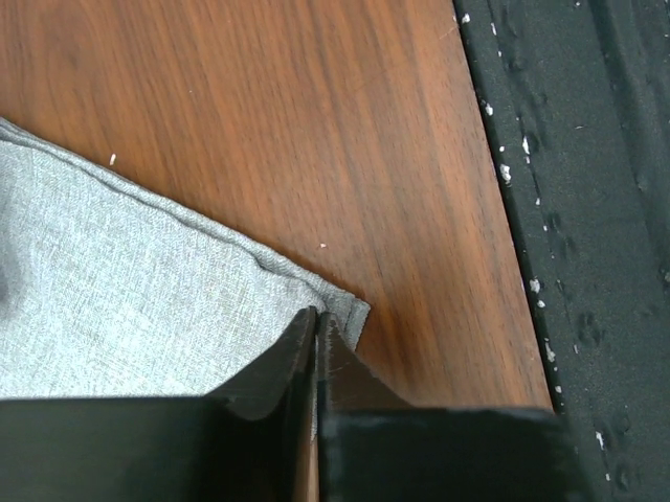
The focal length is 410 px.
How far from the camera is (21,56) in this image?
0.204m

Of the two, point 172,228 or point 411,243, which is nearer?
point 411,243

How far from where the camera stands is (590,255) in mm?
140

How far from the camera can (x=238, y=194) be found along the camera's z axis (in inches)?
6.94

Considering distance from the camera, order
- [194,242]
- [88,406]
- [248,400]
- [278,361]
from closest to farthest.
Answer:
[88,406] → [248,400] → [278,361] → [194,242]

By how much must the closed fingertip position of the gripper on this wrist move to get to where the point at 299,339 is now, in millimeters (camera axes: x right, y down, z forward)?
(-4, -1, -33)

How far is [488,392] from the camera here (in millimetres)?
153

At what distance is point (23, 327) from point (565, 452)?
0.836 ft

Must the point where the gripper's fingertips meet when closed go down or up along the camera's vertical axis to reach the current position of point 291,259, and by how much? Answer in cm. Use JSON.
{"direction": "up", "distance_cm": 2.2}

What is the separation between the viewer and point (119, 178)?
188mm

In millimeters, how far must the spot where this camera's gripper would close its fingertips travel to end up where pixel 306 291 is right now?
21

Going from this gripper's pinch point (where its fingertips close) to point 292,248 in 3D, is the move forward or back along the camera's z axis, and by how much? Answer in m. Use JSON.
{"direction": "forward", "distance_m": 0.023}

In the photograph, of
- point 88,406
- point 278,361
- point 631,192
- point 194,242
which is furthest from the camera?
point 194,242

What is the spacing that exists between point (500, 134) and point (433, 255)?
50mm

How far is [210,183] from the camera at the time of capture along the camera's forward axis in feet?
0.590

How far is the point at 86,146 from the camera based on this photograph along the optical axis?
196 mm

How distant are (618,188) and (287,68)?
0.132 meters

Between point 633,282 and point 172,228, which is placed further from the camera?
point 172,228

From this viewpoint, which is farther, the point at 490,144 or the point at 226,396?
the point at 490,144

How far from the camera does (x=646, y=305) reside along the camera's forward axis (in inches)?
5.33

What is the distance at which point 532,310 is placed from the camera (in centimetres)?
14.7

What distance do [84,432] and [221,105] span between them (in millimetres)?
168

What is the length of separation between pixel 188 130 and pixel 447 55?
0.113 meters

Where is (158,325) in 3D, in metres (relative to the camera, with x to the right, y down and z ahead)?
(-0.084, 0.033, 0.186)

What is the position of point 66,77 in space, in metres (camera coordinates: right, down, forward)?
(-0.135, -0.087, 0.198)

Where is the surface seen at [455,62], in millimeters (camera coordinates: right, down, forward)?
(42, -71, 151)
